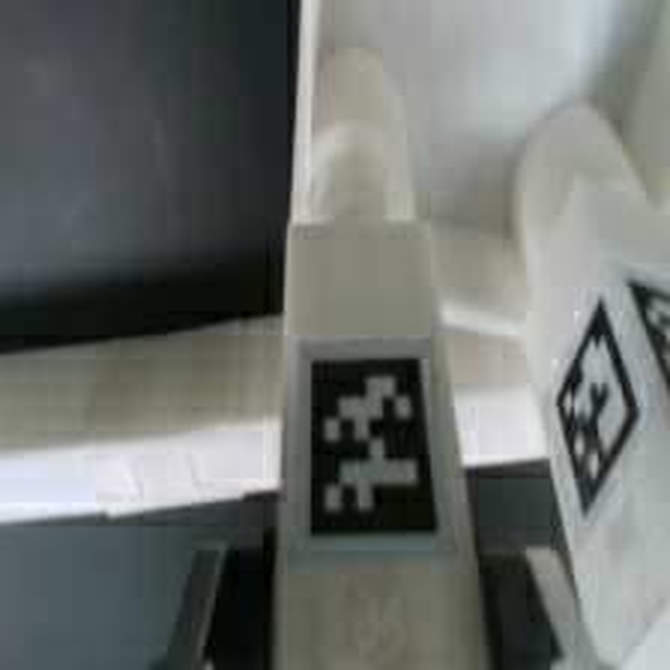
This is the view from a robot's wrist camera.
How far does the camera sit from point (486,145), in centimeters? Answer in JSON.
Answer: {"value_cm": 14.8}
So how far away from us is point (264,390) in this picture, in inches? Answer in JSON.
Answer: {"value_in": 6.4}
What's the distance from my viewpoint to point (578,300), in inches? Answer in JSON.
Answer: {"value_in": 4.5}
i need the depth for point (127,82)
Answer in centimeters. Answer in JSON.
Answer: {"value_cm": 14.4}
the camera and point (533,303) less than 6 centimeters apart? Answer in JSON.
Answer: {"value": false}
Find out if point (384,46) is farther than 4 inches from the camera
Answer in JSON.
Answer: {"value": true}
